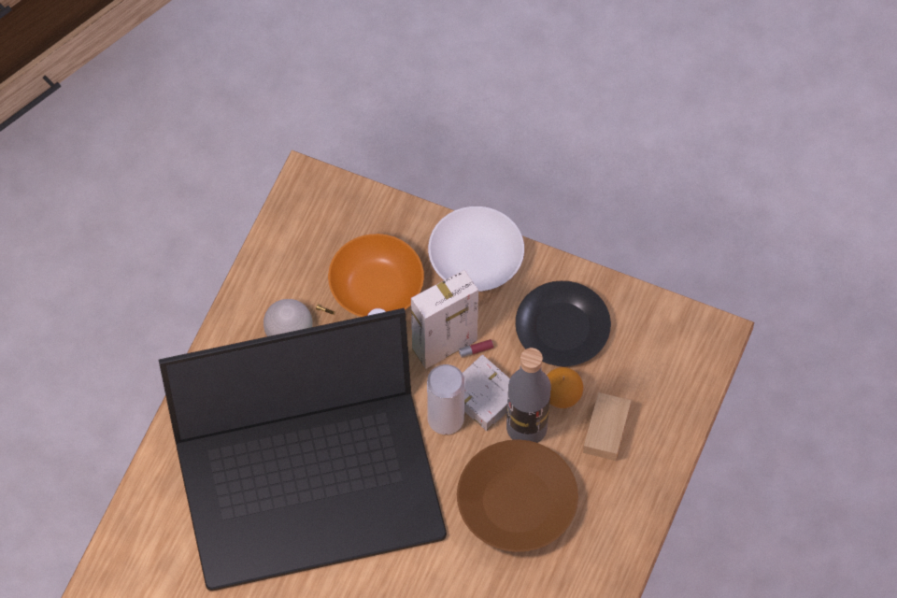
Prompt: The box near (445, 319) — depth in feet?
Response: In camera coordinates, the box near (445, 319) has a depth of 13.5 feet.

Prompt: Please tell me the depth of the ball near (286, 317) as seen from the camera. (in feet)
Response: Seen from the camera, the ball near (286, 317) lies at a depth of 13.7 feet.

Prompt: how far away is the surface at (405, 325) from the camera in this shot
(in feet)
Response: From where the picture was taken, the surface at (405, 325) is about 13.2 feet away.

Prompt: How far off is the plate near (563, 322) from whoever took this picture in feet?
Response: The camera sees the plate near (563, 322) at a depth of 13.9 feet.

Prompt: Which is further into the scene, the surface at (304, 229) or the surface at (159, 320)?
Response: Between the surface at (304, 229) and the surface at (159, 320), the more distant from the lens is the surface at (159, 320).

Prompt: Guess how far the bottle near (528, 399) is from the lens. (in feet)
Response: The estimated depth of the bottle near (528, 399) from the camera is 13.2 feet.

Prompt: What's the distance to the surface at (501, 384) from the camera position in feet?
Response: The surface at (501, 384) appears at a camera distance of 13.7 feet.

Prompt: How much further from the camera does the surface at (521, 154) appear to be than the surface at (408, 481) in feet?
Response: Measured from the camera, the surface at (521, 154) sits behind the surface at (408, 481) by 3.6 feet.

